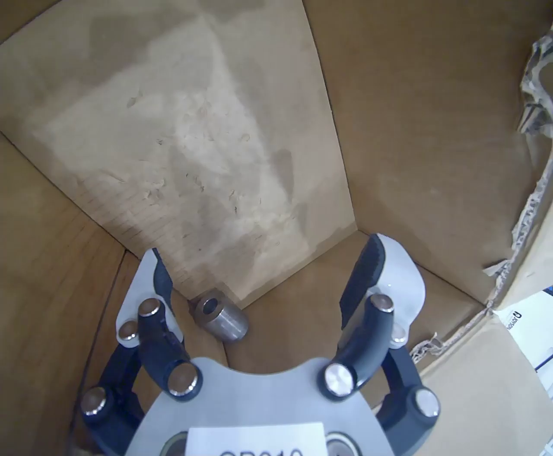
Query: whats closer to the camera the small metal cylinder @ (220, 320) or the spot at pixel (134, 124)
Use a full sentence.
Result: Of the small metal cylinder @ (220, 320) and the spot at pixel (134, 124), the shallower in depth is the spot at pixel (134, 124).
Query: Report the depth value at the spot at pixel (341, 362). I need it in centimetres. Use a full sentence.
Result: Looking through the camera, the spot at pixel (341, 362) is about 6.4 centimetres away.
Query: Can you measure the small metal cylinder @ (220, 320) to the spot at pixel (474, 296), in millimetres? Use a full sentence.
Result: The distance separating the small metal cylinder @ (220, 320) and the spot at pixel (474, 296) is roughly 242 millimetres.
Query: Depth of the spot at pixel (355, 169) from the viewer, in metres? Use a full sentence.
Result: The spot at pixel (355, 169) appears at a camera distance of 0.224 metres.
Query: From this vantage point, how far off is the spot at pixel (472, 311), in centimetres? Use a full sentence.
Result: The spot at pixel (472, 311) has a depth from the camera of 17.7 centimetres.
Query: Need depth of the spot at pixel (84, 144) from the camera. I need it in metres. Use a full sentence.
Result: The distance from the camera to the spot at pixel (84, 144) is 0.139 metres.
